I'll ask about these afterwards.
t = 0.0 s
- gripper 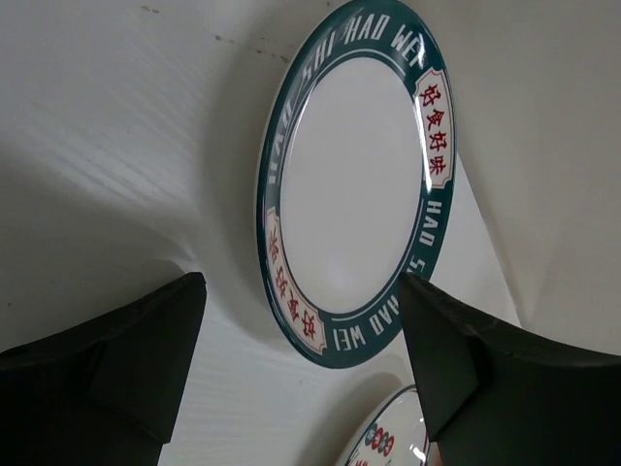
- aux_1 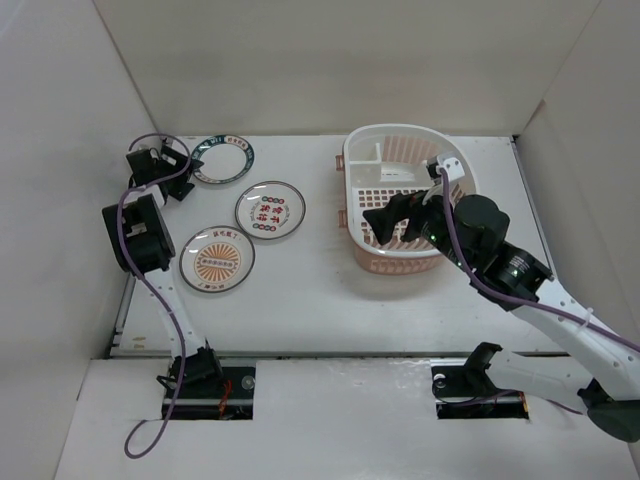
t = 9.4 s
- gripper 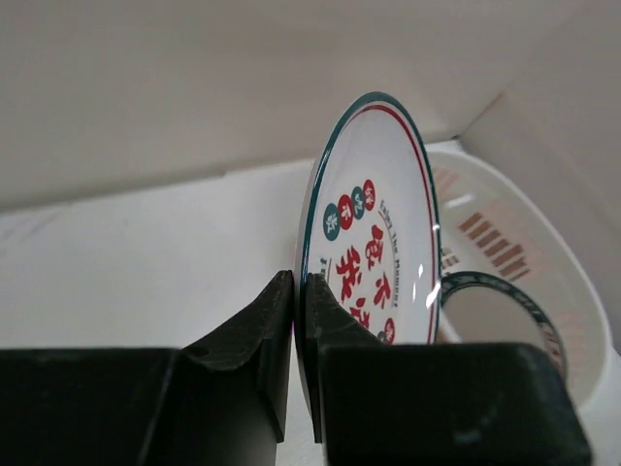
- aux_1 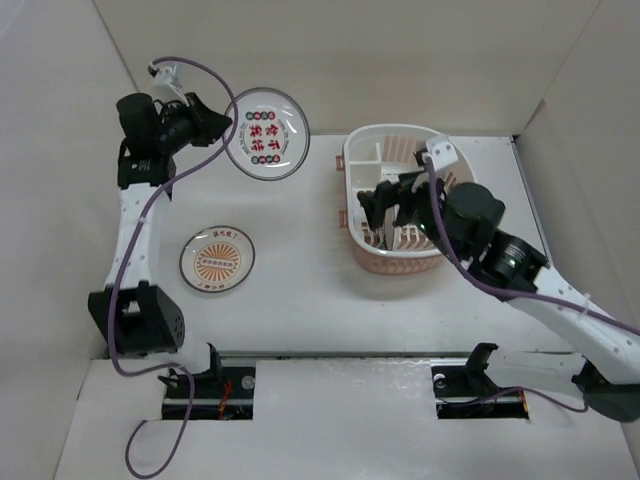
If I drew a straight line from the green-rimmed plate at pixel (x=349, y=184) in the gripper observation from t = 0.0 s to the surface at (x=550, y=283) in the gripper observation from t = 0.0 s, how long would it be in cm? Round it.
53 cm
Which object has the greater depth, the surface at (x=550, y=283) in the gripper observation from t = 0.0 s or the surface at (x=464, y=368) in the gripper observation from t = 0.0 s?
The surface at (x=550, y=283) in the gripper observation from t = 0.0 s
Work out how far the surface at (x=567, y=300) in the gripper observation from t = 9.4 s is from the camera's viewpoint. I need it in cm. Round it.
59 cm
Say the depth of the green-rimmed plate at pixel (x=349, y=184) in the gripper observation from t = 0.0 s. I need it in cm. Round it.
22 cm
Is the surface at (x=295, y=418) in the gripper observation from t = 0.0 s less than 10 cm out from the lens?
No
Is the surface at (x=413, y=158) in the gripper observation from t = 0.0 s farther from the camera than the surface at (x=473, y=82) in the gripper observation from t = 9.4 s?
No
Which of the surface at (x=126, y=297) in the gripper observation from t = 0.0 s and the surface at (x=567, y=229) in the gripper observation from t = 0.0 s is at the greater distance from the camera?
The surface at (x=567, y=229) in the gripper observation from t = 0.0 s
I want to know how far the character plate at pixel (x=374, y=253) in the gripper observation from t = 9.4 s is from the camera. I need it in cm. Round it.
23 cm
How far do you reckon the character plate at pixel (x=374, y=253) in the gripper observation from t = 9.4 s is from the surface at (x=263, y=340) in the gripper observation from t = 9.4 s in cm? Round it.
16 cm
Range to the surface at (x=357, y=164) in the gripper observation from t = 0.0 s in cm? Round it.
22 cm
